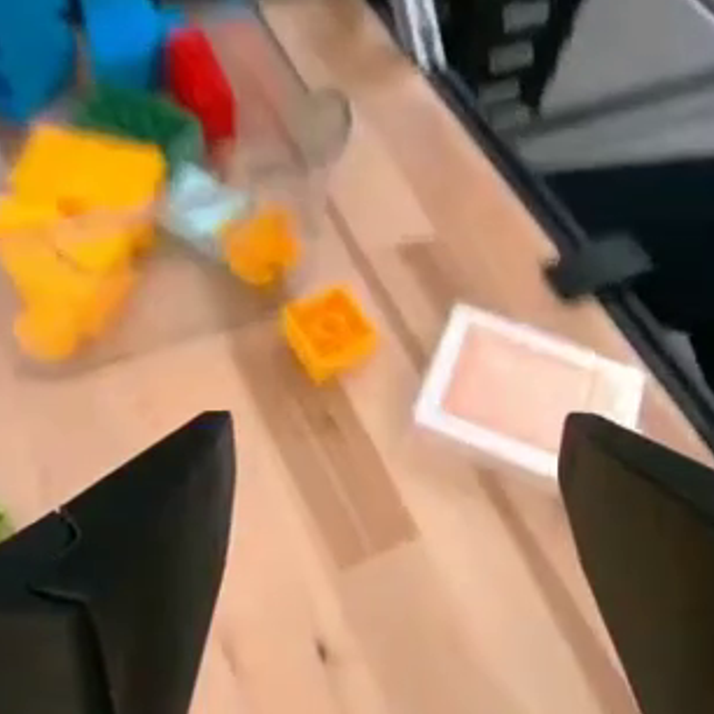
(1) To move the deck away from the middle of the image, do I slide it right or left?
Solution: Right
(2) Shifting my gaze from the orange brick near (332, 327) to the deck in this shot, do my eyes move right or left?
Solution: Right
